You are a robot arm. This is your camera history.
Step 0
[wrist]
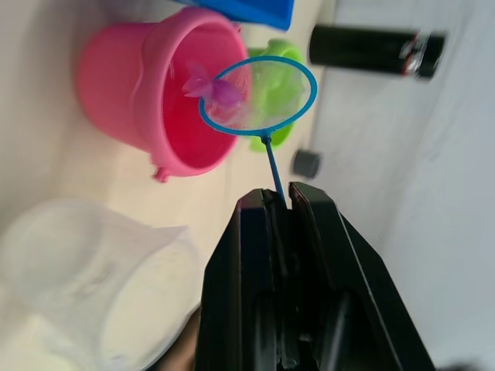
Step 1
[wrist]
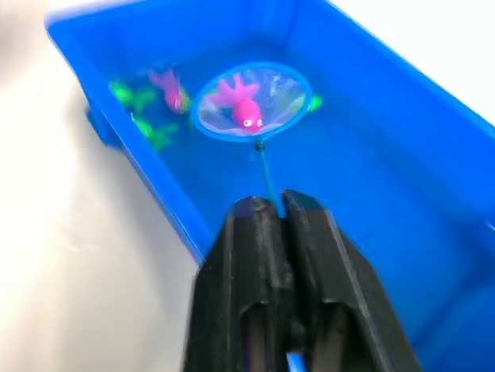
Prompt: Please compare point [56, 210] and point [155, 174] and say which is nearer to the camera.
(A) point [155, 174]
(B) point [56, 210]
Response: (A) point [155, 174]

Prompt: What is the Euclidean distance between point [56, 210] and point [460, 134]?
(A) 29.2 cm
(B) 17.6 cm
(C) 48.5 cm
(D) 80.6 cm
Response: (A) 29.2 cm

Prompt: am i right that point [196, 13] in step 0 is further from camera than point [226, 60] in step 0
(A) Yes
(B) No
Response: (B) No

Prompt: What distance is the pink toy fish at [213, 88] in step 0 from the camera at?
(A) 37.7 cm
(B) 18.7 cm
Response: (B) 18.7 cm

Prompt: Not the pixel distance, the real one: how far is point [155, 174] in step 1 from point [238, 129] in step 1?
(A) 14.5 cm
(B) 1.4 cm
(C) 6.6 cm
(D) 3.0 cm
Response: (C) 6.6 cm

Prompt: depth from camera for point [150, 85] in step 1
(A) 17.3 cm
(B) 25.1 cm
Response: (B) 25.1 cm

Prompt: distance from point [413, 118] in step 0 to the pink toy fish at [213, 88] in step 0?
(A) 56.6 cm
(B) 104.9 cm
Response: (A) 56.6 cm

